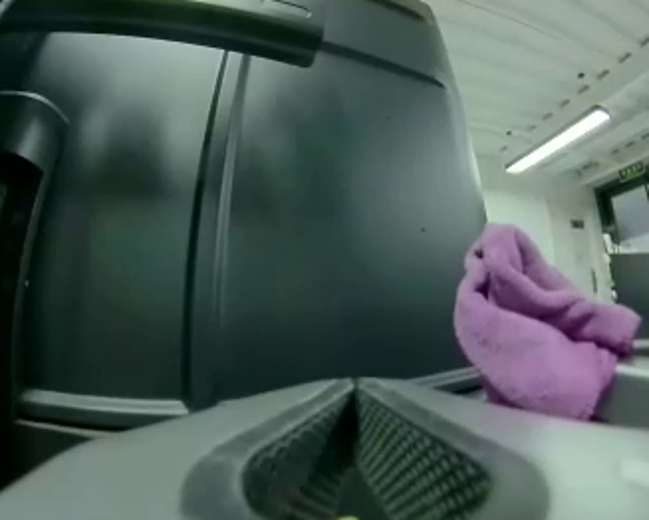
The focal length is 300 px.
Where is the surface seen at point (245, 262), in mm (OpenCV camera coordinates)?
(-53, 2, 199)

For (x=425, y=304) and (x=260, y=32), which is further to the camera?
(x=425, y=304)

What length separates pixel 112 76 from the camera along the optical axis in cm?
19.1

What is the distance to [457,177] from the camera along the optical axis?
282mm

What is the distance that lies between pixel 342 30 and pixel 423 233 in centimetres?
24.1

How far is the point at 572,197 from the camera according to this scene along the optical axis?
125.48 inches

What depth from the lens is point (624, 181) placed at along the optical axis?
9.357ft

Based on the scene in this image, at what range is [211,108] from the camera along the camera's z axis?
21.3 centimetres

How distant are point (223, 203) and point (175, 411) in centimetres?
13.7

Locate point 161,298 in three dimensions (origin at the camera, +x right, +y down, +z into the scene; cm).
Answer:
(-10.1, 2.5, 17.8)

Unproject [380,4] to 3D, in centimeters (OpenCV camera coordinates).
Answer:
(7.0, -33.8, 31.5)

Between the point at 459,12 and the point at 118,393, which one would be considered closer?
the point at 118,393

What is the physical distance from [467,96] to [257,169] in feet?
8.965

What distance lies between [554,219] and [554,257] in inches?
18.83

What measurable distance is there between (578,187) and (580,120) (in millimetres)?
2006

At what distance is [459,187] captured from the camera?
0.280 meters

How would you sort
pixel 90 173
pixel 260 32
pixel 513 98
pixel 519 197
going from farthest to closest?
1. pixel 519 197
2. pixel 513 98
3. pixel 90 173
4. pixel 260 32

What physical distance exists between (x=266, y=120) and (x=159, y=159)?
0.290ft

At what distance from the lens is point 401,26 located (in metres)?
0.317

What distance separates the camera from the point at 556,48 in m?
1.534

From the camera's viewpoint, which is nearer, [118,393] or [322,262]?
[118,393]

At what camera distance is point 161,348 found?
0.172m

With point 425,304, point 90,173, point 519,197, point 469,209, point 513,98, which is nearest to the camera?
point 90,173
